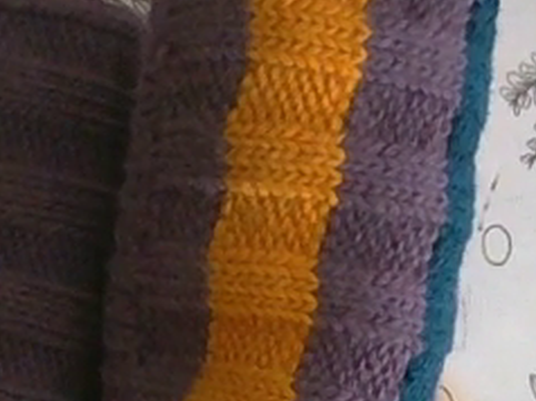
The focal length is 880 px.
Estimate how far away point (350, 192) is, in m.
0.080
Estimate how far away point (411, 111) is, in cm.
8.1
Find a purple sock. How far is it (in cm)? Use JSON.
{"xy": [291, 242], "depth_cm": 8.0}
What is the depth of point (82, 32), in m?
0.098
